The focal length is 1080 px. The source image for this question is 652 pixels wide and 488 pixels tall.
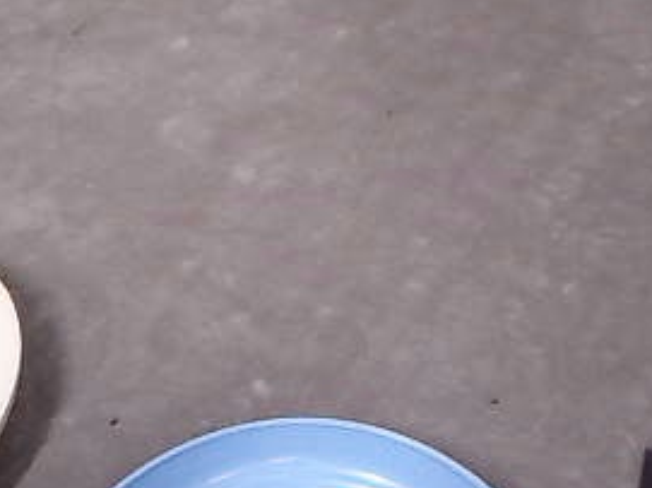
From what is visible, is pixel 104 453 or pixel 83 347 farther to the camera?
pixel 83 347

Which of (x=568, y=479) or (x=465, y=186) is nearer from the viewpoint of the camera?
(x=568, y=479)

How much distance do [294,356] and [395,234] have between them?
0.089 metres

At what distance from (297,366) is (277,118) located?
179mm

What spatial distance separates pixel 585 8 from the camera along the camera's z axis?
2.169 ft

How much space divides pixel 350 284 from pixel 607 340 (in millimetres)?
119

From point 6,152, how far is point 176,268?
0.500 feet

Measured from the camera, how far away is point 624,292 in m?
0.507

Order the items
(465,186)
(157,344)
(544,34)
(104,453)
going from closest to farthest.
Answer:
(104,453), (157,344), (465,186), (544,34)

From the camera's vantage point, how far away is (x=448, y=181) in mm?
568

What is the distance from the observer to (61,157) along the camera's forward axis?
0.614 m

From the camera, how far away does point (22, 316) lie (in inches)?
20.89

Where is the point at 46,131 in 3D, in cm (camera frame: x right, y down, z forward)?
(-16.5, -6.7, 63.1)

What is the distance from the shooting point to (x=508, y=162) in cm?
57.4

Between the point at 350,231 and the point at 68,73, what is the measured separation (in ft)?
0.771

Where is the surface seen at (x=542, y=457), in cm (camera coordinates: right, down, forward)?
(8.7, 8.7, 45.2)

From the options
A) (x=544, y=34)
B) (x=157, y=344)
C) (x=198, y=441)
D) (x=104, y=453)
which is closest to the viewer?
(x=198, y=441)

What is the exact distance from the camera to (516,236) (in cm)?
53.6

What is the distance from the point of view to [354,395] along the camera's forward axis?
1.575ft

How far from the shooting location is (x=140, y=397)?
0.488 metres

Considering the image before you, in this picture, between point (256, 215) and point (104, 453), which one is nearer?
point (104, 453)

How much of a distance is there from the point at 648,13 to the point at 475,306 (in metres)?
0.247

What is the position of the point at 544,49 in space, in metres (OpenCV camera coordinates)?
(0.126, -0.113, 0.636)
